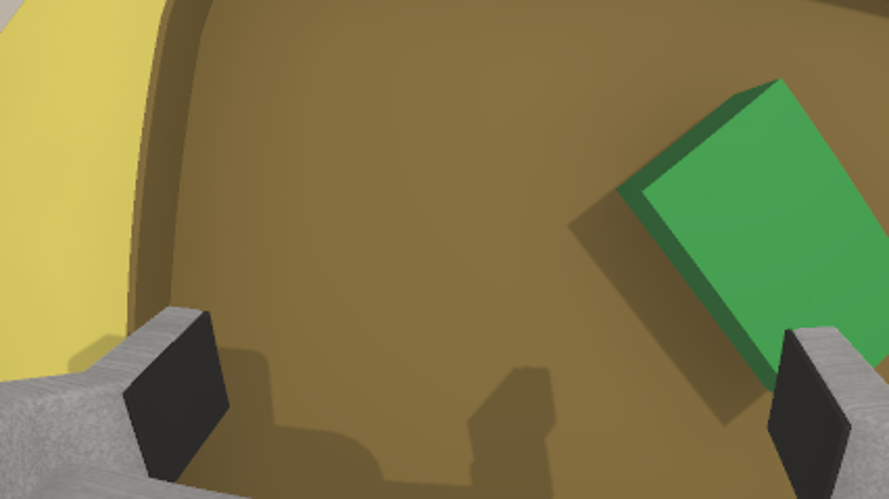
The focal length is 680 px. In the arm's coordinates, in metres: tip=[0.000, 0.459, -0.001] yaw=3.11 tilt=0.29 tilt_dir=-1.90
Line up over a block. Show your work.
Block: at (775, 232)
Spot straight below the gripper: (491, 290)
Error right in the image ≈ 0.066 m
Error up in the image ≈ 0.019 m
Image right, in the arm's axes = (cos(yaw), sin(yaw)) = (cos(3.11), sin(3.11)) = (-1.000, 0.032)
Image up, in the arm's axes = (-sin(yaw), cos(yaw)) = (-0.032, -1.000)
Move = error right × image right + error up × image up = 0.066 × (-1.000, 0.032) + 0.019 × (-0.032, -1.000) = (-0.067, -0.017) m
New position = tip + move = (0.000, 0.459) + (-0.067, -0.017) = (-0.067, 0.442) m
Length of the move = √((-0.067)² + (-0.017)²) = 0.069 m
Lined up to begin with (within 0.02 m)? 0.069 ≥ 0.02, so no
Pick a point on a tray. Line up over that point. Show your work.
Tray: at (483, 226)
Spot straight below the gripper: (491, 290)
Error right in the image ≈ -0.003 m
Error up in the image ≈ 0.017 m
Image right, in the arm's axes = (cos(yaw), sin(yaw)) = (cos(3.11), sin(3.11)) = (-1.000, 0.032)
Image up, in the arm's axes = (-sin(yaw), cos(yaw)) = (-0.032, -1.000)
Move = error right × image right + error up × image up = -0.003 × (-1.000, 0.032) + 0.017 × (-0.032, -1.000) = (0.002, -0.017) m
New position = tip + move = (0.000, 0.459) + (0.002, -0.017) = (0.002, 0.442) m
Length of the move = √(0.002² + (-0.017)²) = 0.017 m
Lined up to begin with (within 0.02 m)? 0.017 < 0.02, so yes
